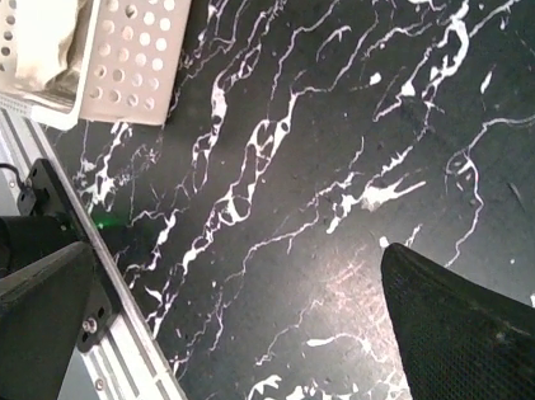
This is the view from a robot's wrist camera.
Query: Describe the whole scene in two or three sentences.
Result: A black surface with white marble-like veins fills most of the view, with a patch of glare near the bottom. At the top left are pale plastic containers with round holes, one of them with something whitish inside. A silver metal rail with a black device mounted on it runs along the left side, and two dark gripper fingers reach in from the lower corners.
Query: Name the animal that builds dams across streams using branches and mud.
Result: The beaver
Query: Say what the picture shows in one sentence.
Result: The picture shows a black, white-veined marble-patterned surface seen between two dark gripper fingers, with perforated pale plastic containers at the top left and a metal rail along the left side.
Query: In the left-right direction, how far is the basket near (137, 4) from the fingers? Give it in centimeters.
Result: 7.3 centimeters left
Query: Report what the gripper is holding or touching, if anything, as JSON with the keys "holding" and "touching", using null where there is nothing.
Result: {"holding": null, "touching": null}
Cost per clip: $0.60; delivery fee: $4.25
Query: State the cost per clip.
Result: $0.60
